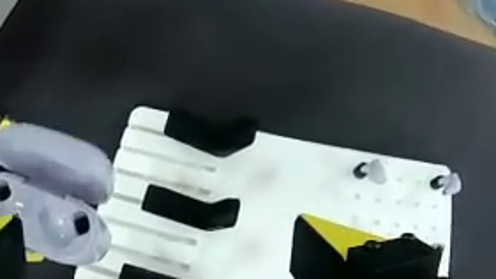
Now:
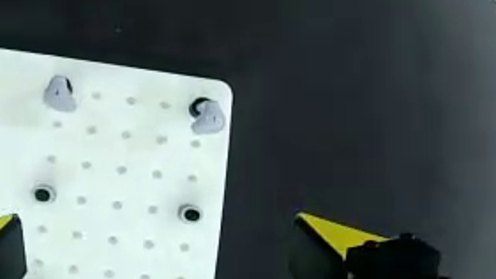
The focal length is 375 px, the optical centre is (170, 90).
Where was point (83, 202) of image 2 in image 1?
hidden
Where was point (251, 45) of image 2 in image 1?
[454, 143]
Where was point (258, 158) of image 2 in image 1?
[464, 215]
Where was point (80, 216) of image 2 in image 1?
hidden
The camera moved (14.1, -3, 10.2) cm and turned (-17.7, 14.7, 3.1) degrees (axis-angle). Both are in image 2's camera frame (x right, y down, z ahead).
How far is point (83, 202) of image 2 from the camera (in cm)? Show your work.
Match in image 1: hidden, so can't triangulate
Estimated depth ≈ 19.4 cm
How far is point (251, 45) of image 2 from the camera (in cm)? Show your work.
Match in image 1: (454, 143)
Lens distortion: too large to triangulate
Estimated depth ≈ 23.9 cm
